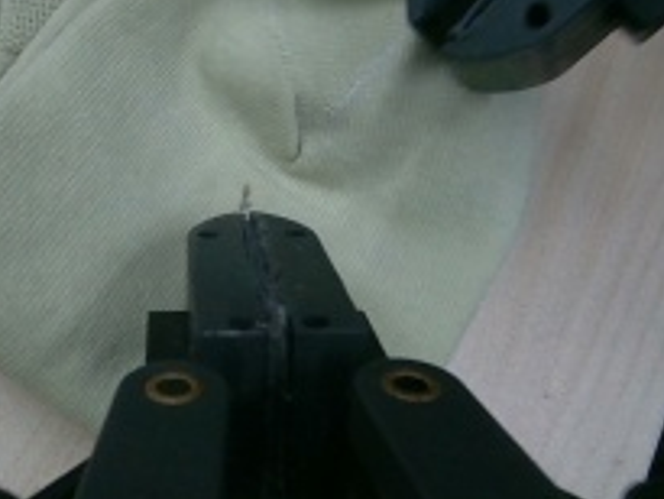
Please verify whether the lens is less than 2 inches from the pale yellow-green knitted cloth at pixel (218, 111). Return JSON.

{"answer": false}

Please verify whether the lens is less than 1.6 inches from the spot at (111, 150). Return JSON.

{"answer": false}

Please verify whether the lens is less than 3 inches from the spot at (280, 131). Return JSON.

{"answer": false}

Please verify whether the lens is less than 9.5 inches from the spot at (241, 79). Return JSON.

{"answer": true}

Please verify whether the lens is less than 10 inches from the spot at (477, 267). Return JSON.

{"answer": true}

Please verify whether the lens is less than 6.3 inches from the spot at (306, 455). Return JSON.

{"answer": true}

